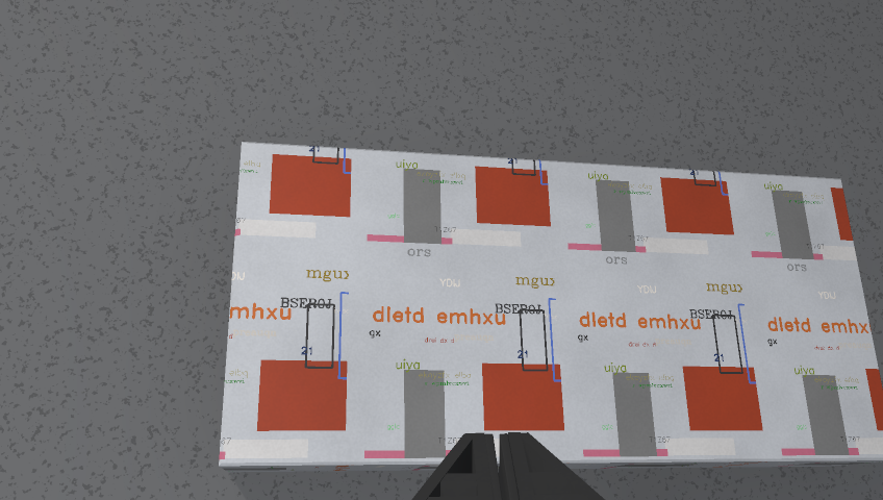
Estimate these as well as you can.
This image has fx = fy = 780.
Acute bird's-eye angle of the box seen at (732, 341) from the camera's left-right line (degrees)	1
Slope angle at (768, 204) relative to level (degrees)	0
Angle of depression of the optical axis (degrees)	69
